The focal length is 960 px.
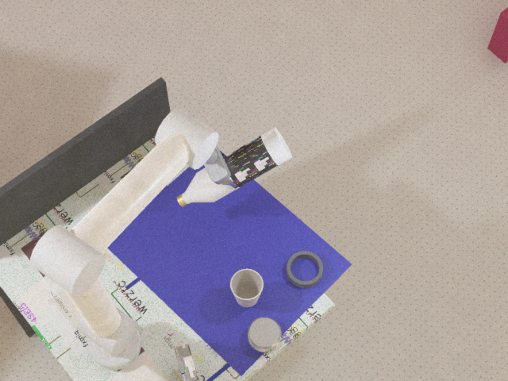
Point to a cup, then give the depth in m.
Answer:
(247, 286), 2.514 m

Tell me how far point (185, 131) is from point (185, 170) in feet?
1.75

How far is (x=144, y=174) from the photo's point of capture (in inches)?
80.20

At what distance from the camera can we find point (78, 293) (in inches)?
74.06

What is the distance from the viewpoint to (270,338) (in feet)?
7.94

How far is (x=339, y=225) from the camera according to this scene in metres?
3.32

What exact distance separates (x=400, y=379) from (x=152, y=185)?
4.563 ft

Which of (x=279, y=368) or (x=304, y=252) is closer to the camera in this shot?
(x=304, y=252)

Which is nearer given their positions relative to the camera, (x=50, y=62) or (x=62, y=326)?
(x=62, y=326)

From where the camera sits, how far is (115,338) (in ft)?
7.39

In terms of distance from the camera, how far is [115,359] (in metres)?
2.40

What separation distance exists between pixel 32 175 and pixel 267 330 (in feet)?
2.33

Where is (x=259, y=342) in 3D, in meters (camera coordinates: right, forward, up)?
(0.015, 2.415, -0.382)

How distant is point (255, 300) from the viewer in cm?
244.2

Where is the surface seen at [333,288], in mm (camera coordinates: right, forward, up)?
(267, 3217, -328)

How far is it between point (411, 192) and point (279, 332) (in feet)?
3.69

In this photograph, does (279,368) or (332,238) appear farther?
(332,238)

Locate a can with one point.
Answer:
[264,334]

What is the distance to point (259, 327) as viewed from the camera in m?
2.43
